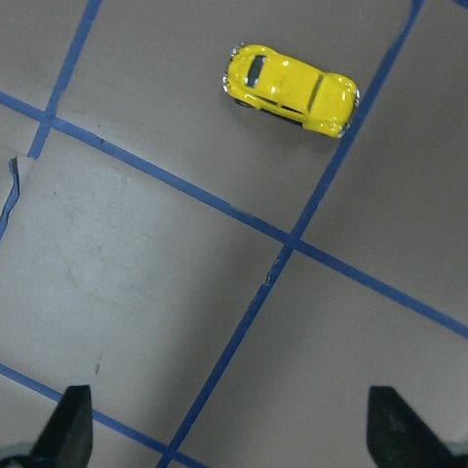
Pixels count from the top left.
(1) Find the gripper displacement, left-right and up-down in the camera view, that aligns it with the car.
[A] 4.6 centimetres right / 15.8 centimetres up
[B] 4.6 centimetres right / 15.8 centimetres down
[C] 4.6 centimetres left / 15.8 centimetres down
[D] 4.6 centimetres left / 15.8 centimetres up
Solution: [A]
(2) How far in the gripper's pointing direction does the car lie beyond the fingertips?
[A] 8.9 centimetres
[B] 21.2 centimetres
[C] 13.8 centimetres
Solution: [B]
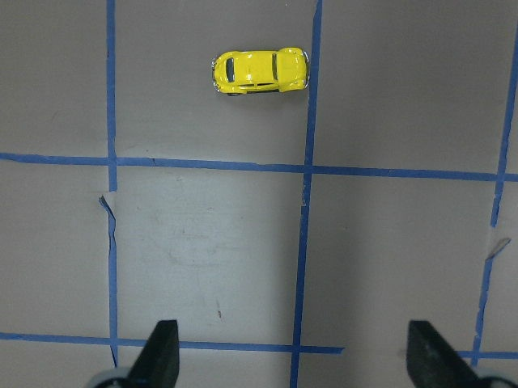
(3) How far in the gripper's pointing direction does the car lie beyond the fingertips?
[A] 27.7 centimetres
[B] 15.9 centimetres
Solution: [A]
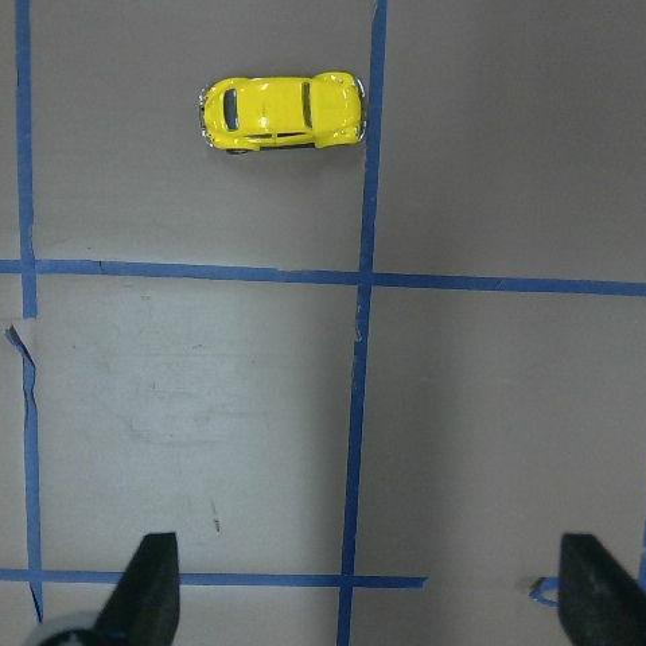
(4) How far in the gripper's pointing direction does the car lie beyond the fingertips?
[A] 5.7 centimetres
[B] 26.5 centimetres
[C] 57.2 centimetres
[D] 12.3 centimetres
Solution: [B]
